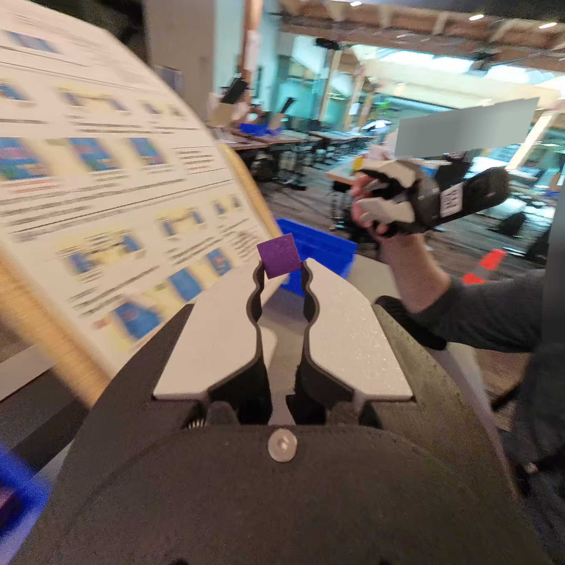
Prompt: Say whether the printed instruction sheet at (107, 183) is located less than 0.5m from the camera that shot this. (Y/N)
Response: Y

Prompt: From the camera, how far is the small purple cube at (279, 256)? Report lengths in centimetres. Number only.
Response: 12.8

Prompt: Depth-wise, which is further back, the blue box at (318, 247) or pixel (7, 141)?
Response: blue box at (318, 247)

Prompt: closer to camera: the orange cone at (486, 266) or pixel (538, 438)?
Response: pixel (538, 438)

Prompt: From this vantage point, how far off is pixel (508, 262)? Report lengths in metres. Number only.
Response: 3.244

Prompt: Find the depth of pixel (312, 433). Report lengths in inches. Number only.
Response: 2.0

